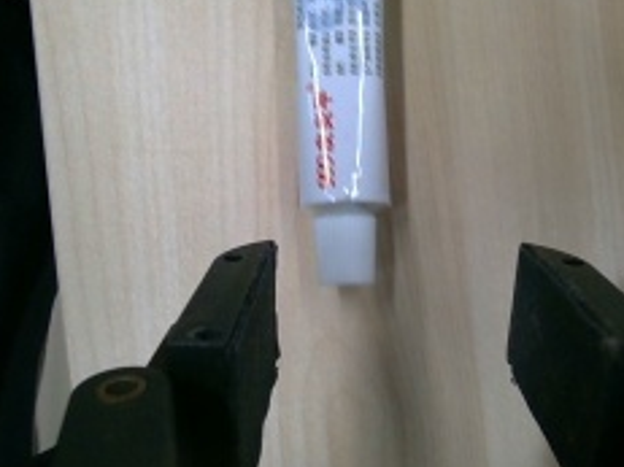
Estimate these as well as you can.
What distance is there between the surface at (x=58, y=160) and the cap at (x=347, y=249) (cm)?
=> 8.3
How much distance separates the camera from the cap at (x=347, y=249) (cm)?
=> 13.4
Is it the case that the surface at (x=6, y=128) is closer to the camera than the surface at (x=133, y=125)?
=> No.
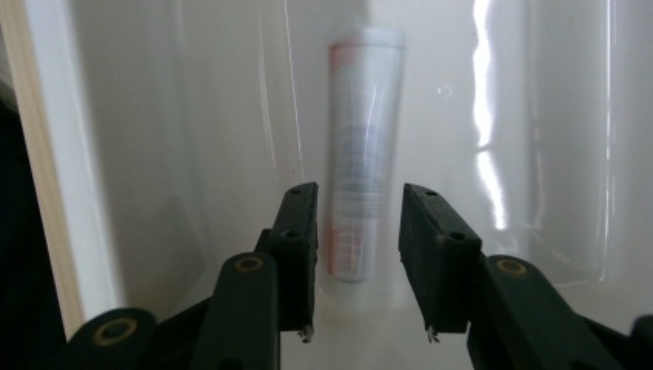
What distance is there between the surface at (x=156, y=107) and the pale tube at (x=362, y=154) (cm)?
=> 11.4
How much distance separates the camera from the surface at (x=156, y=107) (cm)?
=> 18.0
